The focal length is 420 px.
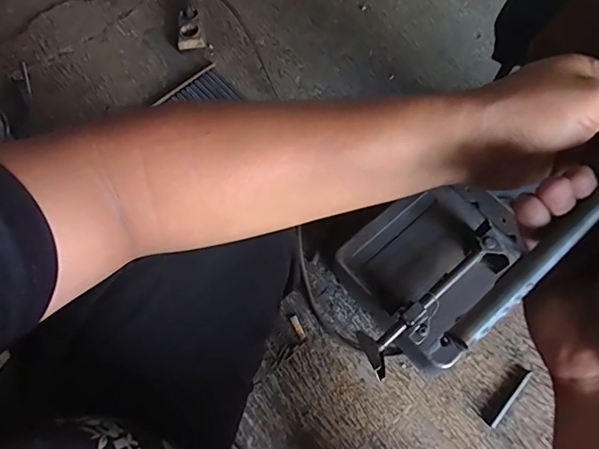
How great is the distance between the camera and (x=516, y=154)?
239 mm

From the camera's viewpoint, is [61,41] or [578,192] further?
[61,41]

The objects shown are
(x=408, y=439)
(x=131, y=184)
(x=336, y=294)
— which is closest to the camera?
(x=131, y=184)

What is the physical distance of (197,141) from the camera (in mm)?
247

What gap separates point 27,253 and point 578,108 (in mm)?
287

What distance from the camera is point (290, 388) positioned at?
69.4 centimetres

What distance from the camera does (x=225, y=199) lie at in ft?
0.817

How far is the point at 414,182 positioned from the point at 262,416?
0.554m

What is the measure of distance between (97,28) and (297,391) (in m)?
0.901

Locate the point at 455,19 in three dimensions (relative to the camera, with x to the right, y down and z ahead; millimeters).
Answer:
(365, -478, 979)

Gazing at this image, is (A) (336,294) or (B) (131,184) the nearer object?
(B) (131,184)

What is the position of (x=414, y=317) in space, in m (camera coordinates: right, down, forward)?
(0.164, 0.133, 0.595)

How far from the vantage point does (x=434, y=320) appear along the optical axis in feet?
2.105

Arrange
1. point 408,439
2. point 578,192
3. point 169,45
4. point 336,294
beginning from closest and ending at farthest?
1. point 578,192
2. point 408,439
3. point 336,294
4. point 169,45

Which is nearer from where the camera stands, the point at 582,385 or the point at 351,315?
the point at 582,385

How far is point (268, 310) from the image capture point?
368 millimetres

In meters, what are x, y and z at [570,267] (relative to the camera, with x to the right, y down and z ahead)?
(0.146, 0.023, 0.225)

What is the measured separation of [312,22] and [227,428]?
86.7 centimetres

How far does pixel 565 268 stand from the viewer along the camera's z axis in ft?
0.745

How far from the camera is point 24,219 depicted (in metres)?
0.199

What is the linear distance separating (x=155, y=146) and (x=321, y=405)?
0.567 meters

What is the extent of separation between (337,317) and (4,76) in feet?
3.063

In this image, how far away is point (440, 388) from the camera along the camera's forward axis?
67.7cm
